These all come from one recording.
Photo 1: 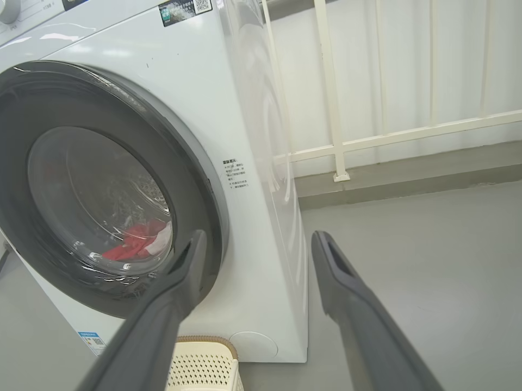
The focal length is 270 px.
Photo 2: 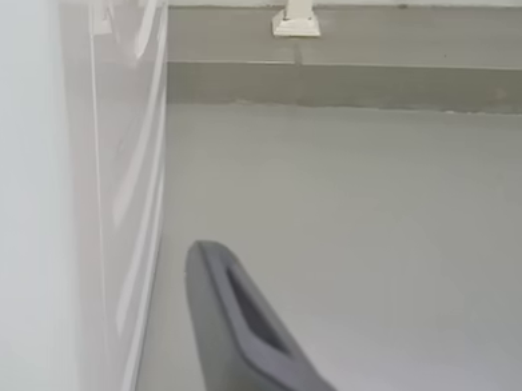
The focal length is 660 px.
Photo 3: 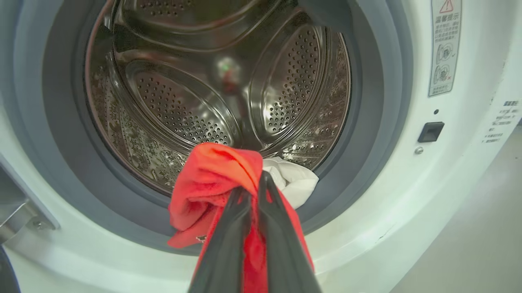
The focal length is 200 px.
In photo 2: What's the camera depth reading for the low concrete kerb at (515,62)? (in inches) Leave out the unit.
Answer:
40.2
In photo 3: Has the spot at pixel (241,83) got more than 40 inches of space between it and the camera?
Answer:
no
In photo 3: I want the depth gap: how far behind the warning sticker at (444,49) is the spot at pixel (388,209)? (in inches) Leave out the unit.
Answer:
3.7
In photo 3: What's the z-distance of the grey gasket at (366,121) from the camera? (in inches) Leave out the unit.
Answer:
7.4
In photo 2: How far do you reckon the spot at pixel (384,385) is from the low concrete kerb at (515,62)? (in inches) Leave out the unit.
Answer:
22.4
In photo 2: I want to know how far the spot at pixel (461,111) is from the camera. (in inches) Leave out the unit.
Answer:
40.1
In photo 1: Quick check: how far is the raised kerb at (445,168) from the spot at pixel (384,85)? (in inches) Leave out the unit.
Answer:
16.0
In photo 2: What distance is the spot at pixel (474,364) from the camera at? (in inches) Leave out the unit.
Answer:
26.1
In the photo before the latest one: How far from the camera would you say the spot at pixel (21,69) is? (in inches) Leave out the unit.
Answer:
8.6
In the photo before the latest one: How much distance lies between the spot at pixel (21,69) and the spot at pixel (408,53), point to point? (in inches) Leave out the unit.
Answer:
34.0
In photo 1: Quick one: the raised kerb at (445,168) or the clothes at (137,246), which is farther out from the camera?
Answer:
raised kerb
